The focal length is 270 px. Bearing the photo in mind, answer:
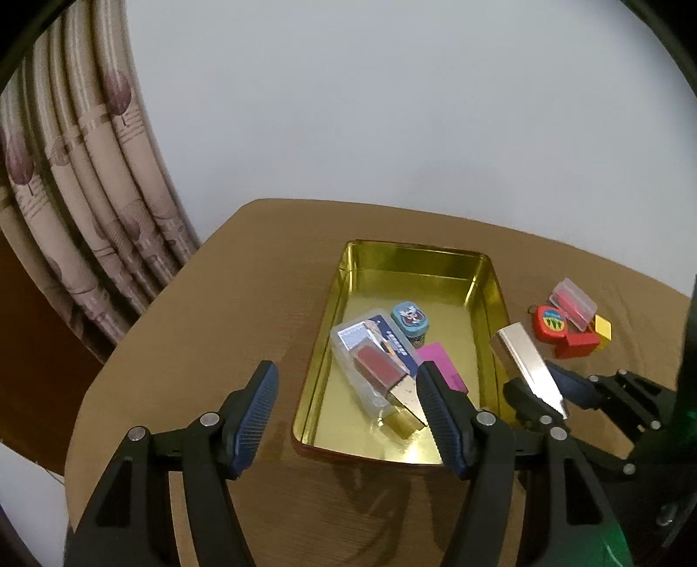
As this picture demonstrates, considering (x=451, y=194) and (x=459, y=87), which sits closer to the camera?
(x=459, y=87)

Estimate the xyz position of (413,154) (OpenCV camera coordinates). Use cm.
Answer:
(11.3, -23.0, 39.5)

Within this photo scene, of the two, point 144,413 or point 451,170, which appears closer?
point 144,413

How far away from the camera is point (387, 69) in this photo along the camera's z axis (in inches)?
11.67

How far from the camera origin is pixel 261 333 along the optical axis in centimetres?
29.7

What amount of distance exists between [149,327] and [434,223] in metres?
0.488

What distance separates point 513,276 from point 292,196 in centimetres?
44.2

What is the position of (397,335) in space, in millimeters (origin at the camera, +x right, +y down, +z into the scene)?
(47, 39, 238)

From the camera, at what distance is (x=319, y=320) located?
1.001 feet

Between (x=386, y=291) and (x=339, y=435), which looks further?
(x=386, y=291)

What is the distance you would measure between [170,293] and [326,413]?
0.300 m

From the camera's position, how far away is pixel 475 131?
1.100ft

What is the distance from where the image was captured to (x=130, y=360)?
0.866ft

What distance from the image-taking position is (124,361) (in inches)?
10.30

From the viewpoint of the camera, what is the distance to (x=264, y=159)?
0.471 metres

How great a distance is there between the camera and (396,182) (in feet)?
1.452

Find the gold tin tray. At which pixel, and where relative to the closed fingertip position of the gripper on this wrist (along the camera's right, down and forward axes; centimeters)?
(490, 279), offset (16.6, -4.9, 14.5)

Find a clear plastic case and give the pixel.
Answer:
(348, 349)

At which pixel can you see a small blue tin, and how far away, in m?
(409, 318), 0.265 m

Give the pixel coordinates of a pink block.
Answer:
(438, 357)

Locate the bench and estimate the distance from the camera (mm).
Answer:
[244,270], 376 mm

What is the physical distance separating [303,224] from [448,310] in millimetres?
284
